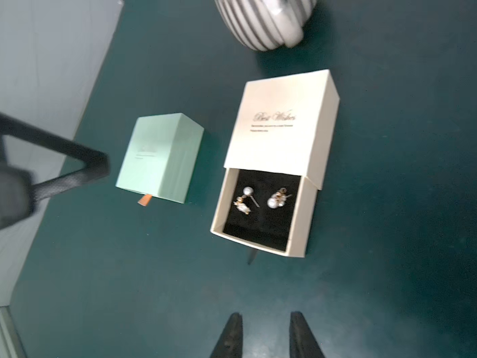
[INFO] gap fingertips the mint box @ <157, 169>: 21.7 centimeters
[INFO] vertical aim offset for the cream drawer-style jewelry box @ <282, 133>, gripper frame: Up by 5.1 centimeters
[INFO] the cream drawer-style jewelry box @ <282, 133> L/R: Right
